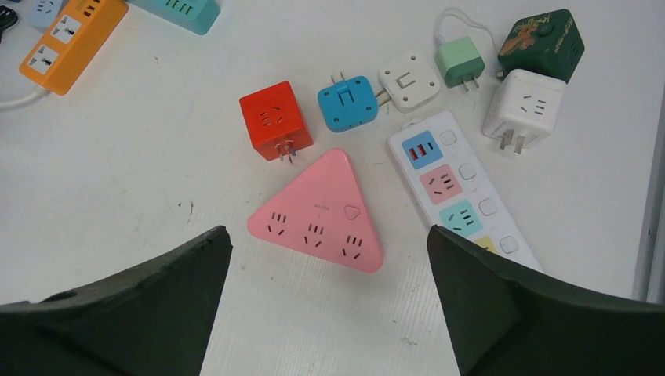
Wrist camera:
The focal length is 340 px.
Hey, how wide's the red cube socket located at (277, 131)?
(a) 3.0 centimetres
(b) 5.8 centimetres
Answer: (b)
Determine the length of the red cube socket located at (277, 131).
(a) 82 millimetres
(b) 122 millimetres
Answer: (a)
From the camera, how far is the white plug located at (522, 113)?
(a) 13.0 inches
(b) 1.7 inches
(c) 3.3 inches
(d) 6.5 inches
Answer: (a)
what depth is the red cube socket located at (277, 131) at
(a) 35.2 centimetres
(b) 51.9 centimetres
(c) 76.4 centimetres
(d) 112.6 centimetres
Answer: (a)
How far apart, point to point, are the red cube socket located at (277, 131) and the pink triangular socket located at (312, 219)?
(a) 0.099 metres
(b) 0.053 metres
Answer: (a)
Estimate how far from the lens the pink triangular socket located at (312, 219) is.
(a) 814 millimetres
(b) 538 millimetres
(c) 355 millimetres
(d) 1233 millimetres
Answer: (c)
